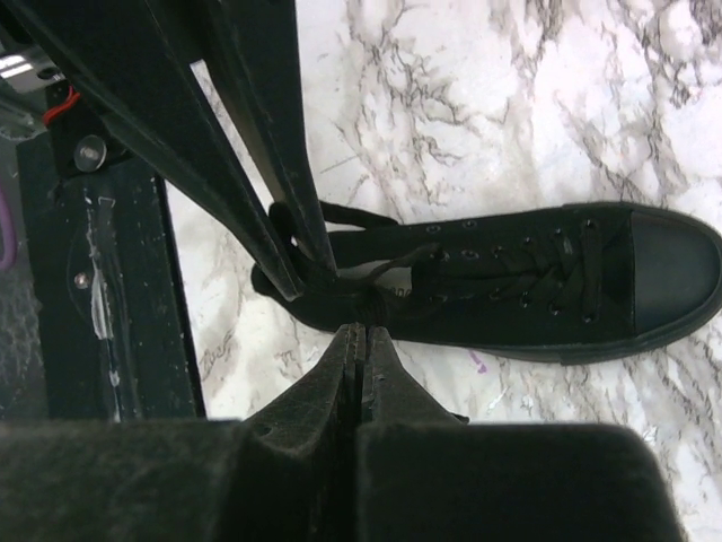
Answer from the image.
The spot at pixel 289,199 closer than 3 in to the lens? Reply YES or NO. Answer: NO
The spot at pixel 368,363 closer than 6 in to the lens? Reply YES or NO. Answer: YES
The spot at pixel 97,386 closer than 20 in to the lens? Reply YES or NO. Answer: YES
The spot at pixel 35,401 closer than 8 in to the lens? Reply YES or NO. Answer: NO
The spot at pixel 662,198 closer than 4.7 in to the lens? Reply YES or NO. Answer: NO
